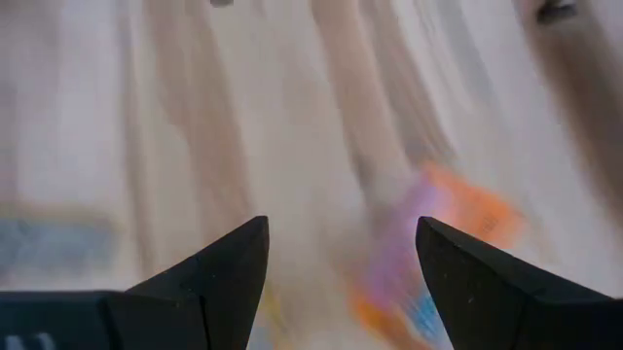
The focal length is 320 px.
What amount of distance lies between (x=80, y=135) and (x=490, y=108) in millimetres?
344

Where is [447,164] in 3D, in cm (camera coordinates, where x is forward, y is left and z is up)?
(25.1, -10.7, 1.0)

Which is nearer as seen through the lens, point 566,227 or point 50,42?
point 566,227

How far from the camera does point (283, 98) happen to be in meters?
0.265

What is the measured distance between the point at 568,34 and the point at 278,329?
0.338 metres

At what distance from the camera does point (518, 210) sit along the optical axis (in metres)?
0.244

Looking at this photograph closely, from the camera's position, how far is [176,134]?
264 mm

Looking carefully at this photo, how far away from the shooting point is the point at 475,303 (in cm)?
7.4

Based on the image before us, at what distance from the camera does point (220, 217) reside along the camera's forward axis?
25.1cm

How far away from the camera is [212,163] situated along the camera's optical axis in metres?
0.258

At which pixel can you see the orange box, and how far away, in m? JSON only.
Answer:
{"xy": [397, 247], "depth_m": 0.242}

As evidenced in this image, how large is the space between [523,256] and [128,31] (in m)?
0.380

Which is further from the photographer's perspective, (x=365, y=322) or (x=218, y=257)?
(x=365, y=322)

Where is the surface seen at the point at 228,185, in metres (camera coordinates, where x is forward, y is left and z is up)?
(0.255, 0.068, -0.007)

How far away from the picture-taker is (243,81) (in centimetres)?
26.9

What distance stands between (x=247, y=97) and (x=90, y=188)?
0.150 metres

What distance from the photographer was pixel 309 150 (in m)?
0.257

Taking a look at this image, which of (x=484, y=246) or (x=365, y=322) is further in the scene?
(x=365, y=322)
